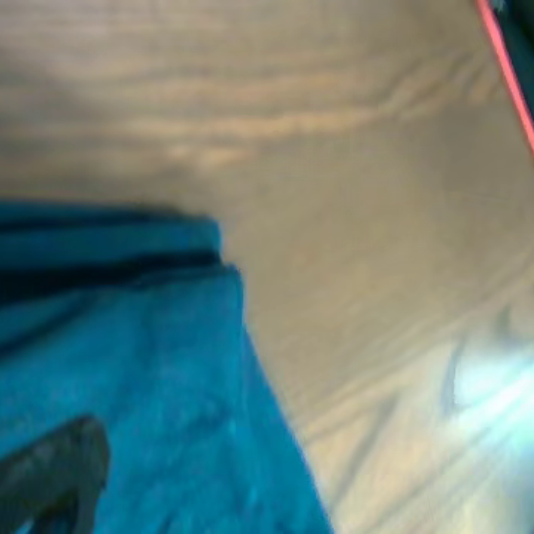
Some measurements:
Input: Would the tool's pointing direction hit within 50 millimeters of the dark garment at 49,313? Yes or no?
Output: no
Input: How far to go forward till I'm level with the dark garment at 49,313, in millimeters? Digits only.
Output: 86
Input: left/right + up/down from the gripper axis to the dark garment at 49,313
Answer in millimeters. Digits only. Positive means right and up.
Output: [-109, -24]
